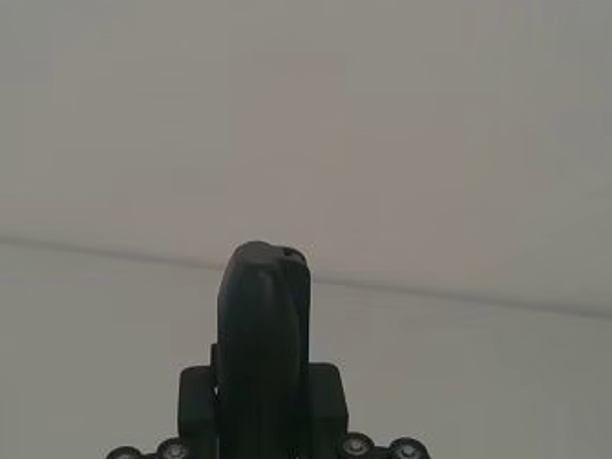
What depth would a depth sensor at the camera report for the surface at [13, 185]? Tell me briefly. Maybe 22.7 in.
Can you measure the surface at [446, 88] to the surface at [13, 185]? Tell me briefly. My estimate is 13.8 in.
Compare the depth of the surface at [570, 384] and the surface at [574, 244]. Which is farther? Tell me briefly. The surface at [574, 244] is more distant.
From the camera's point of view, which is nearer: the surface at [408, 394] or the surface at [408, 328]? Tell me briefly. The closer one is the surface at [408, 394].
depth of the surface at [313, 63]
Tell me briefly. Its depth is about 19.6 in.
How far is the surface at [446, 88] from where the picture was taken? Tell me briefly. About 19.4 in from the camera.
